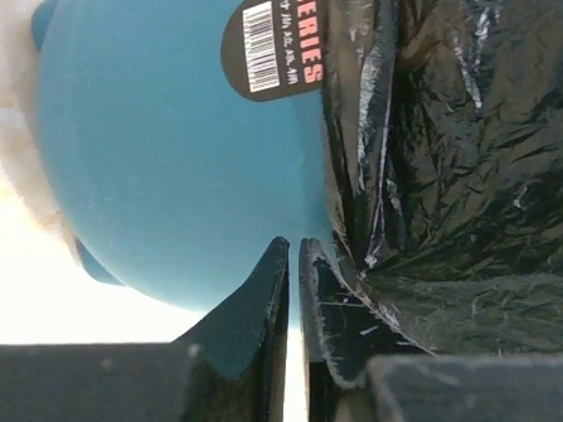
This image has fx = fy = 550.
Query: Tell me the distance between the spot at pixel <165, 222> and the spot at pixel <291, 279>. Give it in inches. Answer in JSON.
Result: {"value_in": 2.1}
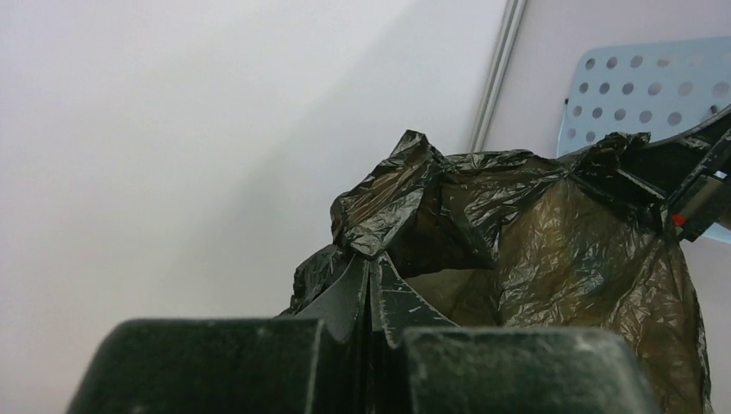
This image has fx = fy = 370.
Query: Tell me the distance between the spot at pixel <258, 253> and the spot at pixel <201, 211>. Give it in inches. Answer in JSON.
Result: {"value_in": 5.7}
